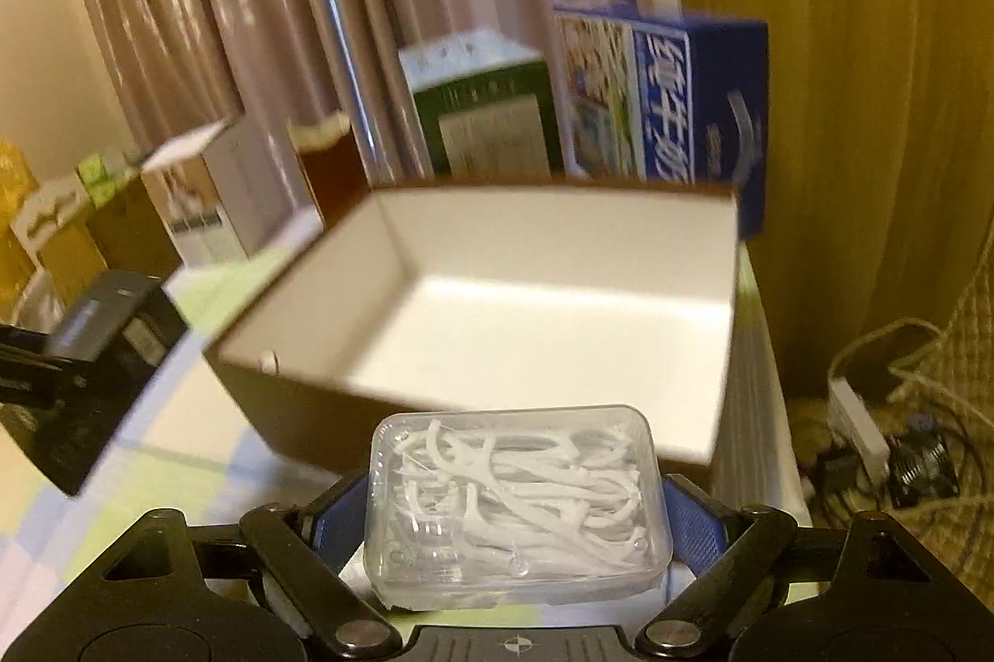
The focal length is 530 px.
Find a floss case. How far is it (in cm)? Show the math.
Position in the image: (519, 502)
Edges: (366, 514), (664, 502)
Span in the image = sqrt((664 - 366)**2 + (514 - 502)**2) = 298 px
Actual span ~ 7.2 cm
Depth = focal length * actual span / span in the image = 530 * 7.2 / 298 = 12.8 cm
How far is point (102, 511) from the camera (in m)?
0.391
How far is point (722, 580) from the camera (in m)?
0.068
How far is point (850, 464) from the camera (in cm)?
57.2
